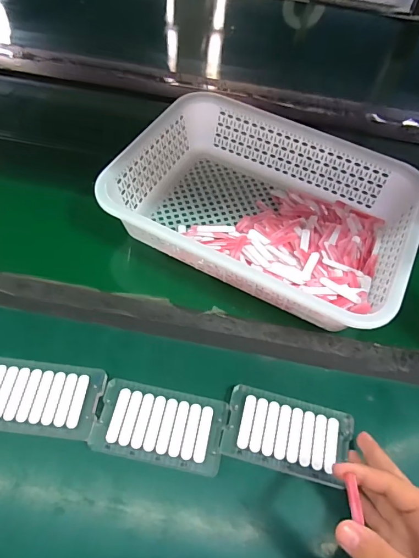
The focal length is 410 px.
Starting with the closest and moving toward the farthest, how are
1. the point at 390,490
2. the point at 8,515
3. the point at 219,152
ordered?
the point at 390,490 → the point at 8,515 → the point at 219,152

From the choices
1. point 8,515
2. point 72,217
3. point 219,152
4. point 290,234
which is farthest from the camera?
point 72,217

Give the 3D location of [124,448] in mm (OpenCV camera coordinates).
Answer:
(-79, 157, 377)

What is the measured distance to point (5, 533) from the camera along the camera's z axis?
345mm

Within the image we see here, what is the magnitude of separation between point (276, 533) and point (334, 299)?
0.242 metres

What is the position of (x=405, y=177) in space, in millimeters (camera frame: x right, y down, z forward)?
(251, -130, 521)

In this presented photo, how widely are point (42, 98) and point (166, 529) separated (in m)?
0.709

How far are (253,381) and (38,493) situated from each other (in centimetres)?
23.1

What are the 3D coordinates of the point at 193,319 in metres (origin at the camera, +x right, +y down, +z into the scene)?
(-0.018, 0.046, 0.467)

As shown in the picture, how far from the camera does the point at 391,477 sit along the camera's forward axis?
12.40 inches

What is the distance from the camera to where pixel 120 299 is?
46.6 cm

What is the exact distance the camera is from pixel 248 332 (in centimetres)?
45.9

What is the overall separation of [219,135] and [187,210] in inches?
5.29

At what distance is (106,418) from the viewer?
390 millimetres

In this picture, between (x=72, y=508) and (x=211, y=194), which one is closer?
(x=72, y=508)

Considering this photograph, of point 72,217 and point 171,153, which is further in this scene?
point 72,217

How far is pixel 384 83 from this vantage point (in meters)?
1.161

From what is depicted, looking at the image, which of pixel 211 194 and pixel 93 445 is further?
pixel 211 194

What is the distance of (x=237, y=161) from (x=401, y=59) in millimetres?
804

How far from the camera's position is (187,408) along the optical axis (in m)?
0.400

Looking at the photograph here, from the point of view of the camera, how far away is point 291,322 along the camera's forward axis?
0.477 m

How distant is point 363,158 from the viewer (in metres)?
0.543

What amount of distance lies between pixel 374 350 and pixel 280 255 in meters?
0.156
